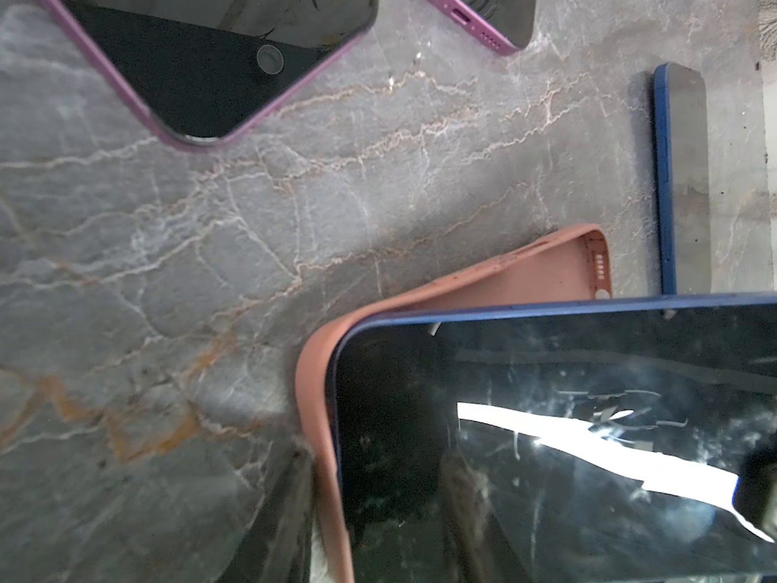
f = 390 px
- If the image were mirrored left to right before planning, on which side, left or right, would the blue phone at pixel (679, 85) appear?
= left
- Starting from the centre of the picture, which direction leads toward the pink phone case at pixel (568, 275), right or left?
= right
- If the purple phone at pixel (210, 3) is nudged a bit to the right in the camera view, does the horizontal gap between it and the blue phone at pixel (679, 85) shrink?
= yes
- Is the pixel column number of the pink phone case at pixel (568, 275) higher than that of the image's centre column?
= yes
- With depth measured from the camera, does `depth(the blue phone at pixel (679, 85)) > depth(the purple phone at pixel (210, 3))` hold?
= yes
